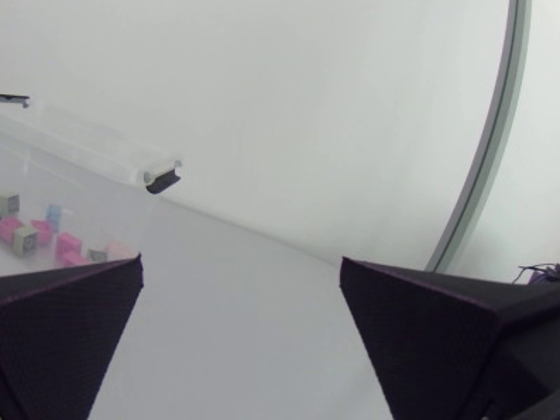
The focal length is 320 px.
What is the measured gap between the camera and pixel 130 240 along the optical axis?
12.07 inches

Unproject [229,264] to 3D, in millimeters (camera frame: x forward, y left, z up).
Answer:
(579, 92, -100)

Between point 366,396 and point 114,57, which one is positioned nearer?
point 366,396

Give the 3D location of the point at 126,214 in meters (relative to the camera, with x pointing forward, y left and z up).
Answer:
(0.285, 0.148, -0.007)

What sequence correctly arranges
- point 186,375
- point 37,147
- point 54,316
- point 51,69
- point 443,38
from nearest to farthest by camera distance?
point 54,316, point 37,147, point 186,375, point 51,69, point 443,38

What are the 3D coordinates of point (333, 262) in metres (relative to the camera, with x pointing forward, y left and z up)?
(0.902, -0.154, -0.151)

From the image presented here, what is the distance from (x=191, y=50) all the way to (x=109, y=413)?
2.435 ft

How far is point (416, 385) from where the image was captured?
0.063m

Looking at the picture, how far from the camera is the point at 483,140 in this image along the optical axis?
0.640 m

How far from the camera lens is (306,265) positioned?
0.732m

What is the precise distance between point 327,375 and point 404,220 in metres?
0.630

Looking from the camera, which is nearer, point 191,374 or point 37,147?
point 37,147

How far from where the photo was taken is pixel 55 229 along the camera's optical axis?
0.922ft

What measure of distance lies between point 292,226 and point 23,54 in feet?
2.974

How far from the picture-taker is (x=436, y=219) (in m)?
0.919

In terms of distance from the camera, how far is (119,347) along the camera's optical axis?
277 millimetres

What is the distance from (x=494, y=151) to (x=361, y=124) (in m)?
0.352

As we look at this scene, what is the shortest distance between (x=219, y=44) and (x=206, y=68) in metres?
0.068

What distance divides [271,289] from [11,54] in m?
0.929

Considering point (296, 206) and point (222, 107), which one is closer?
point (222, 107)

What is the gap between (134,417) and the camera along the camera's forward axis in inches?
8.23

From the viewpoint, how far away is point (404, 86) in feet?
2.576

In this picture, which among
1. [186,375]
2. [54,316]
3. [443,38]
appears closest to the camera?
[54,316]
